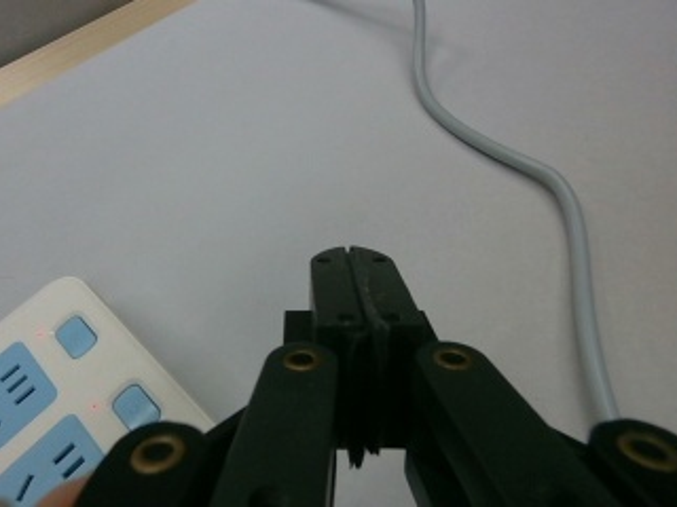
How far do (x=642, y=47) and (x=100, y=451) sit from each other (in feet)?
1.182

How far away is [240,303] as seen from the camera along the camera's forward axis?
0.208m

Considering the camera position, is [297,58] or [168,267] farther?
[297,58]

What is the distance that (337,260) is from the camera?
114 mm

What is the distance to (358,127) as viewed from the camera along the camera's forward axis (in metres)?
0.269

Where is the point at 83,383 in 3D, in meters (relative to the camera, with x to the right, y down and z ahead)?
(-0.092, 0.047, 0.159)

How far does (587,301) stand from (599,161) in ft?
0.289

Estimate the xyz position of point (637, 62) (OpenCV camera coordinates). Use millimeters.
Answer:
(180, -116, 286)

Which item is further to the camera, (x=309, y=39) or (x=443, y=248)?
(x=309, y=39)

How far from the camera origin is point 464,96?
0.916 ft

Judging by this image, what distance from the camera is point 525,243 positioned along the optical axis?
21.7 cm

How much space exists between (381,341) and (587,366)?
138 millimetres

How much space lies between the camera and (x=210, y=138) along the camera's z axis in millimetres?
273

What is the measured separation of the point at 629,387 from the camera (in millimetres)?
178

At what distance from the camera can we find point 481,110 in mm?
271

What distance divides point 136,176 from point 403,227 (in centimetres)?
15.5

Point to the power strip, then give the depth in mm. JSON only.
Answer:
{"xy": [32, 402], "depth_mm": 156}

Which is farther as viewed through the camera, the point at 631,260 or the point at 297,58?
the point at 297,58
